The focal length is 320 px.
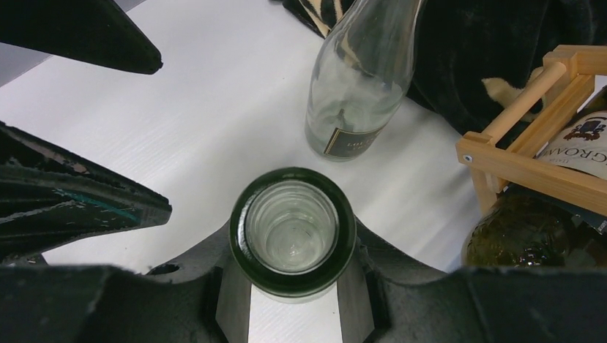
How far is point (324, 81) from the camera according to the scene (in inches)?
9.87

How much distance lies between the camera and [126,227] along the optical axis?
0.111 metres

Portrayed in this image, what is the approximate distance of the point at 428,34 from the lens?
292mm

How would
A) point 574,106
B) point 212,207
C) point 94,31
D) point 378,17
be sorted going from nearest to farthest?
point 94,31
point 378,17
point 574,106
point 212,207

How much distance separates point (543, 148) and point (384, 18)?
165mm

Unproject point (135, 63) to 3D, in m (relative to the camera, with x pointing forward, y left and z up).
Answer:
(0.161, 0.087, 0.056)

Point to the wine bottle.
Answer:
(292,229)

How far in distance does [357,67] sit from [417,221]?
0.224 meters

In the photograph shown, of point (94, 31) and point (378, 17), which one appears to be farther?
point (378, 17)

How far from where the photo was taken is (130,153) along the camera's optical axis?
0.377 meters

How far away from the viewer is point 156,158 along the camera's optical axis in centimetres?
37.8

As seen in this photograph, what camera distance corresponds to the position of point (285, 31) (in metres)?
0.429

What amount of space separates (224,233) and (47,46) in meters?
0.126

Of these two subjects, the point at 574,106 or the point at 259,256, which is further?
the point at 574,106

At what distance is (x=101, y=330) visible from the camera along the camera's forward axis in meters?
0.034

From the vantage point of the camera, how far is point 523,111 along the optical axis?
0.238m

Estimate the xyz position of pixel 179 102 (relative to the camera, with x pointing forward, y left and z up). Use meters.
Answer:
(0.397, 0.156, 0.088)

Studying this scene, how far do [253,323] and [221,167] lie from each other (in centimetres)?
18.0

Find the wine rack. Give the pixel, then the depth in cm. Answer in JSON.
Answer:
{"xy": [532, 168], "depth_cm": 19.4}
